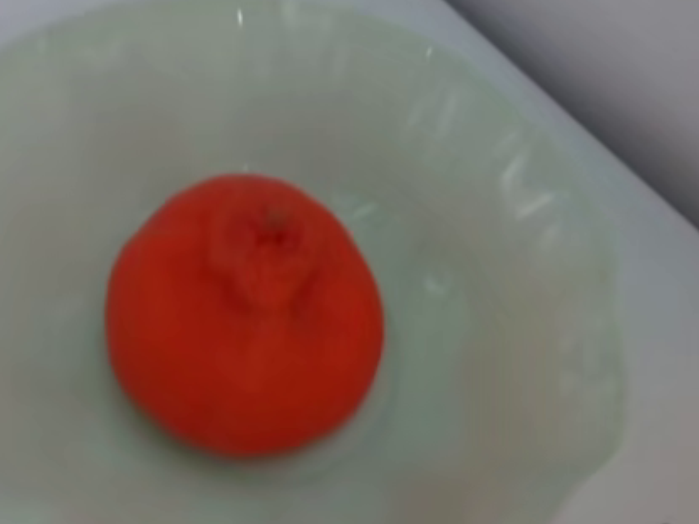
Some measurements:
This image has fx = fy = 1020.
Query: Please work out how wide the orange is. In inches, please. A rough figure will do.
Result: About 3 in across.
Query: Who's closer to the camera, the pale fruit plate or the orange?
Result: It looks like the orange is nearer.
